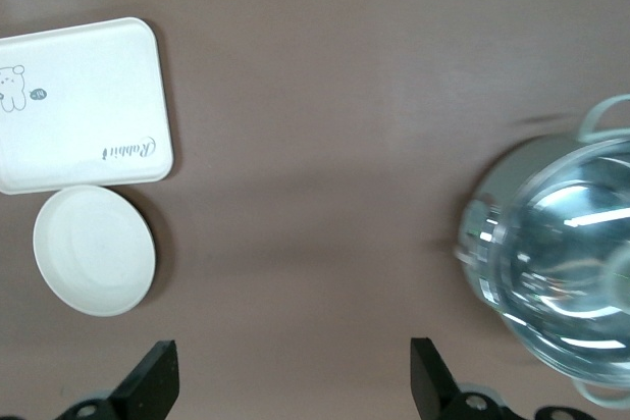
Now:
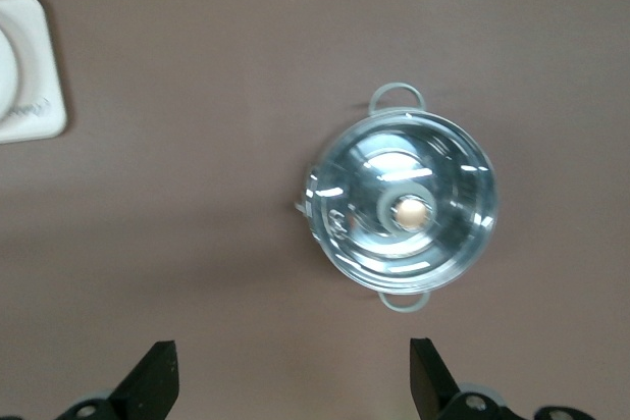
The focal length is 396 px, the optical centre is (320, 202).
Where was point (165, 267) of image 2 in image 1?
[277, 312]
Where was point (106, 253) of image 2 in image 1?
[210, 292]
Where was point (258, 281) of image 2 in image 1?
[388, 335]
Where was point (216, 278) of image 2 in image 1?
[337, 328]
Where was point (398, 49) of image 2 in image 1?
[594, 43]
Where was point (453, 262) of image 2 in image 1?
out of view
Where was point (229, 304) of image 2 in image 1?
[351, 359]
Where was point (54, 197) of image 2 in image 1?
[154, 227]
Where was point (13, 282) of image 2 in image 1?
[111, 318]
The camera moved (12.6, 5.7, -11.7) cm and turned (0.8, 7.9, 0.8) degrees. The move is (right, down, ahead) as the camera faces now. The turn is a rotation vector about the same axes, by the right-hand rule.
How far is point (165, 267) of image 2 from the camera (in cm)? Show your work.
Match in image 1: (277, 312)
Lens distortion: small
Without the rotation = (277, 312) rotated by (-0.8, -7.9, -0.8) degrees = (222, 322)
Parallax in x = 222 - 165 = 57 px
Pixels from centre = 222 - 320 = -98 px
Depth = (focal length × move right - pixels from centre × move ahead) / parallax = (396 × 12.6 - (-98) × (-11.7)) / 57 = (4989.6 - 1146.6) / 57 = 3843 / 57 = 67.4 cm
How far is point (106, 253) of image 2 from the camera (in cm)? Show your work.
Match in image 1: (210, 292)
Lens distortion: small
Without the rotation = (210, 292) rotated by (-0.8, -7.9, -0.8) degrees = (149, 305)
Parallax in y = 305 - 253 = 52 px
Pixels from centre = 305 - 202 = 103 px
Depth = (focal length × move down - pixels from centre × move ahead) / parallax = (396 × 5.7 - 103 × (-11.7)) / 52 = (2257.2 - (-1205.1)) / 52 = 3462.3 / 52 = 66.6 cm
